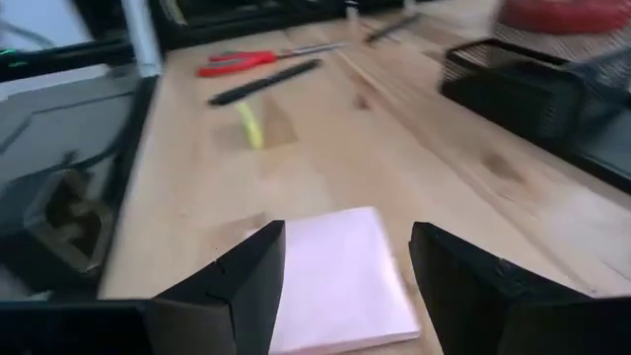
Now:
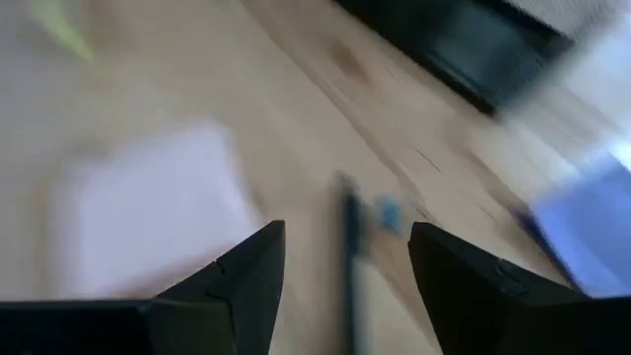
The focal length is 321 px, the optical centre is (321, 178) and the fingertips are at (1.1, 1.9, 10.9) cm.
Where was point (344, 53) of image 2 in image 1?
[496, 159]
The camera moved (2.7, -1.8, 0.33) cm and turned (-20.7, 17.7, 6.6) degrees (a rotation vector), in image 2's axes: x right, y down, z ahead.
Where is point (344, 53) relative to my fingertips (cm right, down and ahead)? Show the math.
Same point in image 1: (496, 159)
Lens distortion: small
With the camera's turn undone = (496, 159) rotated by (20.7, -17.7, -6.6) degrees = (383, 28)
Disparity in x = 383 - 344 = 39 px
Pixels from centre = 383 - 321 = 62 px
Depth = (focal length * move right - pixels from centre * move ahead) / disparity = (321 * 2.7 - 62 * 0.33) / 39 = (866.7 - 20.46) / 39 = 846.24 / 39 = 21.7 cm
Right of the camera = (x - centre x) * depth / focal length = (344 - 321) * 21.7 / 321 = 1.6 cm
Down from the camera = (y - centre y) * depth / focal length = (53 - 178) * 21.7 / 321 = -8.5 cm
From the fingertips = (right, down, depth) - fingertips = (1.6, -8.5, 21.7) - (1.1, 1.9, 10.9) = (0.5, -10.4, 10.8) cm
Between the fingers? no
